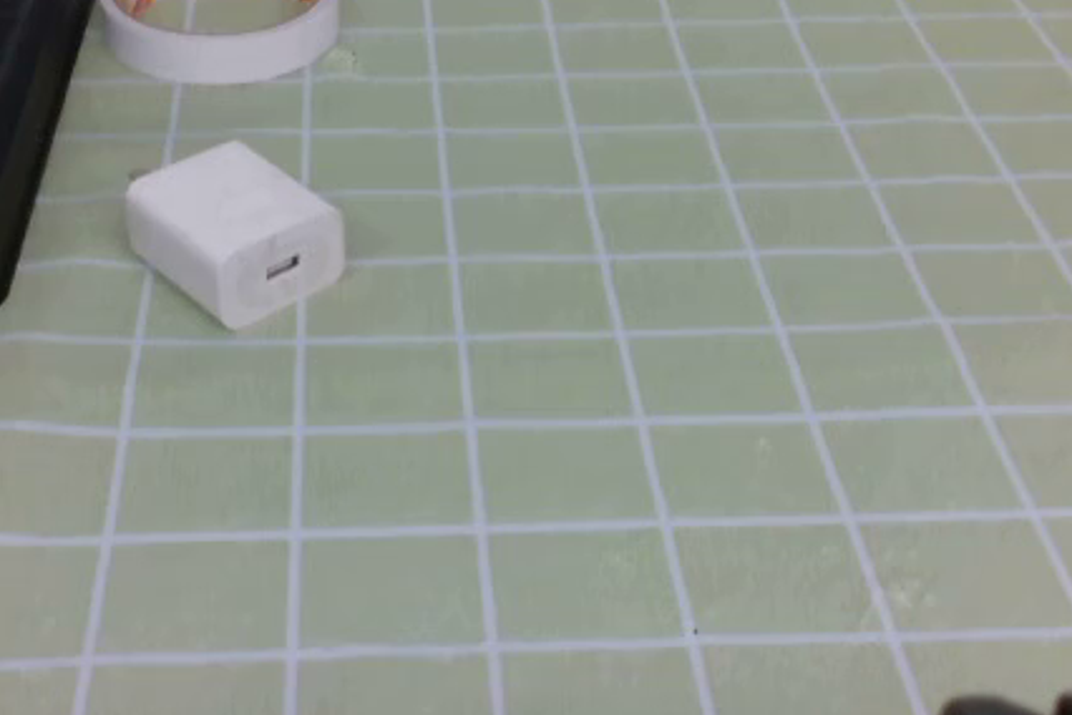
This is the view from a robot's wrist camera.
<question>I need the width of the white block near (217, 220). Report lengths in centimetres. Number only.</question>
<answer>6.1</answer>
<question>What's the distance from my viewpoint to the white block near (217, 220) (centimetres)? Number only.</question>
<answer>45.2</answer>
